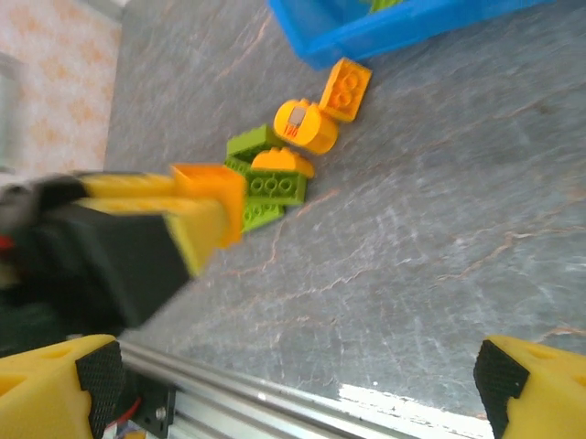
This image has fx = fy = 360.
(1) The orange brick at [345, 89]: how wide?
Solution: 3.7 cm.
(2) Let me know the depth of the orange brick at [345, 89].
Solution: 33.5 cm.
